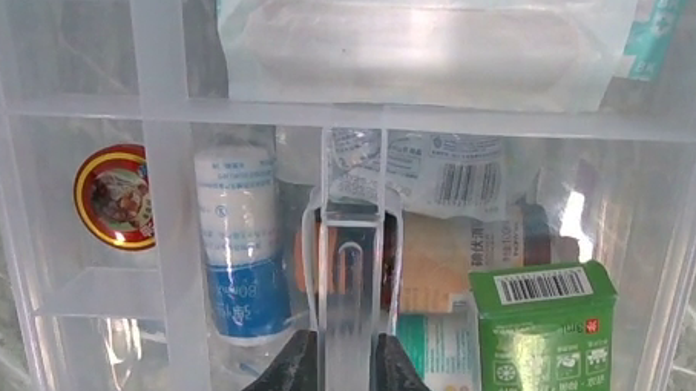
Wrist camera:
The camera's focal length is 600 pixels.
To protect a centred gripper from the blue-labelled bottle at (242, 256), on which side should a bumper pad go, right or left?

left

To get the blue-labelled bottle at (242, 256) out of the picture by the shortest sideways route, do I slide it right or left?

left

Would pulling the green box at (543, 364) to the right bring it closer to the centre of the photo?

no

